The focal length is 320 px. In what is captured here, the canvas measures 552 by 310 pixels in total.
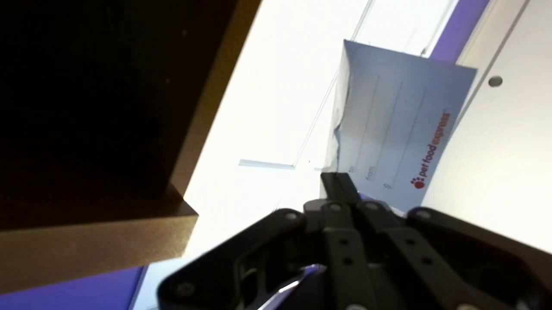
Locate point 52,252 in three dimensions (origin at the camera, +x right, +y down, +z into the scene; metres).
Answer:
(-0.102, 0.044, 0.144)

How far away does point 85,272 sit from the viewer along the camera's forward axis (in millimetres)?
159

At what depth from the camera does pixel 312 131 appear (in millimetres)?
1046

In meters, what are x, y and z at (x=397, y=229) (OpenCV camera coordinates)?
(0.039, 0.024, 0.105)

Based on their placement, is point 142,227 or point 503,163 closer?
point 142,227

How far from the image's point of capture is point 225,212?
2.937 feet

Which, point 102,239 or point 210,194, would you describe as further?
point 210,194

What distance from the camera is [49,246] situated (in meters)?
0.141

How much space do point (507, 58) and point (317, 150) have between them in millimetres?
1105

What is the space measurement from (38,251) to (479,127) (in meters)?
1.835

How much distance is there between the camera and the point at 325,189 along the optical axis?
15.1 cm

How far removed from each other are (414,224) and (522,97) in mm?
1711

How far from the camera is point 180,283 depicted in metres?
0.087

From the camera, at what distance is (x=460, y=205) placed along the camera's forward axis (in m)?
1.626

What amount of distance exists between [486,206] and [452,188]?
0.591 feet

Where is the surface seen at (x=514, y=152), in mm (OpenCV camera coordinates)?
(1073, -22, 1441)

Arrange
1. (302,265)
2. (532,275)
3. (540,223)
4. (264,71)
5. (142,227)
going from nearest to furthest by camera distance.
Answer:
(532,275), (302,265), (142,227), (264,71), (540,223)

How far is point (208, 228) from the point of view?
0.869 meters

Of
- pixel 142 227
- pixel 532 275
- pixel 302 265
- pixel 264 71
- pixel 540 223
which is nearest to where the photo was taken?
pixel 532 275

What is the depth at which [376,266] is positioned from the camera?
0.318ft

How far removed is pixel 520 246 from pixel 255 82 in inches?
28.24

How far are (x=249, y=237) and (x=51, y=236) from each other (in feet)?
0.316
